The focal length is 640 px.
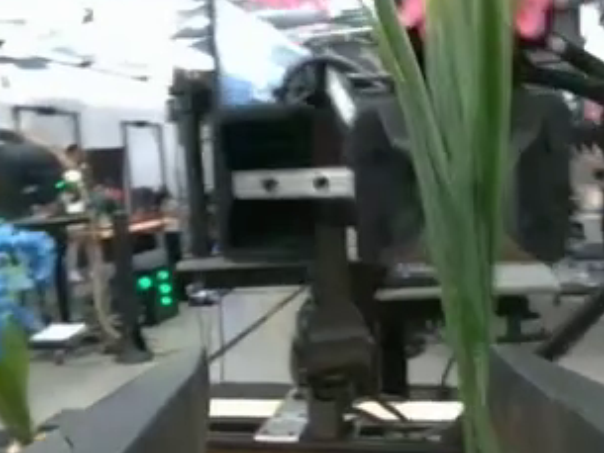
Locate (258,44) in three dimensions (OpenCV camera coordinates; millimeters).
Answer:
(-99, -412, 1481)

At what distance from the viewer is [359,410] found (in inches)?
28.80

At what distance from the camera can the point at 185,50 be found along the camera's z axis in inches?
217.00

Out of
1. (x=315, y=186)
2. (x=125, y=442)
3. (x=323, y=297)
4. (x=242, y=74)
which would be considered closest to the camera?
(x=125, y=442)

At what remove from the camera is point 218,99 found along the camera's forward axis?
1306mm

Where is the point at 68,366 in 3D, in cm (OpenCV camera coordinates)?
(-152.6, 92.0, 414.3)

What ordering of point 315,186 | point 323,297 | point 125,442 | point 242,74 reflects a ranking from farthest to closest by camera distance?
point 242,74 → point 323,297 → point 315,186 → point 125,442

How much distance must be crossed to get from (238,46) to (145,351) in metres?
3.330

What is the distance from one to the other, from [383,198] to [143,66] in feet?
18.553

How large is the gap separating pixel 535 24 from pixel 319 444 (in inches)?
22.18

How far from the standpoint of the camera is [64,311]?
15.464ft

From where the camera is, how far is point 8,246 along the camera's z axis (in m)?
0.522

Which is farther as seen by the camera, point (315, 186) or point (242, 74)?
point (242, 74)

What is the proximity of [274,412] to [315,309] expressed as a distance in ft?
0.684

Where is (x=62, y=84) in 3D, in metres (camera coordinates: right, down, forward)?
(-2.026, -1.200, 5.489)

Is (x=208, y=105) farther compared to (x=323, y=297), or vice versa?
(x=208, y=105)

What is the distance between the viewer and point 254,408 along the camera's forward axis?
837mm

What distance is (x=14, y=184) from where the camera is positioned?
4343 millimetres

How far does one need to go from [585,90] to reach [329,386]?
21.10 inches

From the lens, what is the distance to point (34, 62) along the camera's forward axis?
17.848 feet

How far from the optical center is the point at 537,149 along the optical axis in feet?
0.700

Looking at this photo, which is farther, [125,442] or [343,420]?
[343,420]

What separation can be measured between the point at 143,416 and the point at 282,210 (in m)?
0.185
